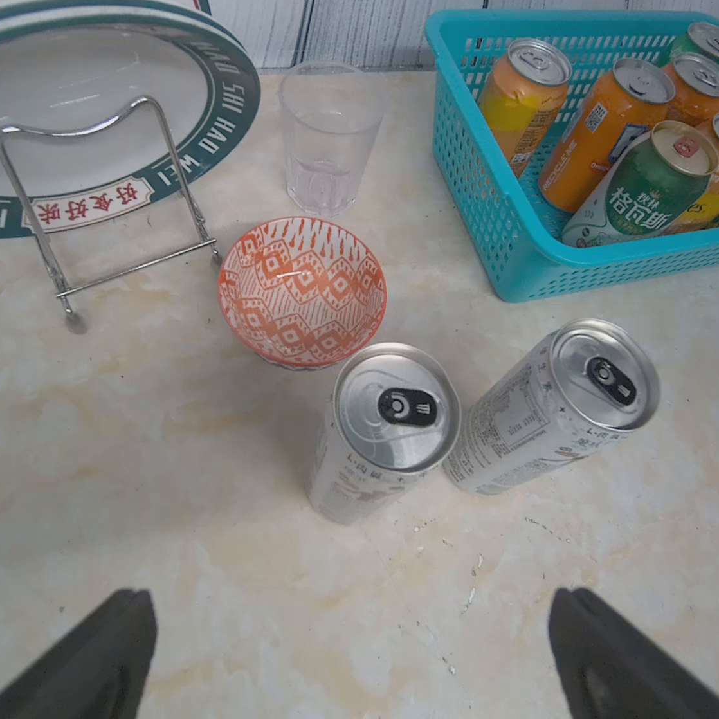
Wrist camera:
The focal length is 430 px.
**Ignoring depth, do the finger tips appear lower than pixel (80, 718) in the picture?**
No.

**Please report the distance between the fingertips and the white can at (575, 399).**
It measures 14.5 cm.

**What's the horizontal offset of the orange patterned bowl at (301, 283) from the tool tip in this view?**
About 3.0 cm to the left.

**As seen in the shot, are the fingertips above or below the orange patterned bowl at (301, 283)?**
In the shot, the fingertips are below the orange patterned bowl at (301, 283).

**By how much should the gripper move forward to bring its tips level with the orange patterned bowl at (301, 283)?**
About 27.0 cm.

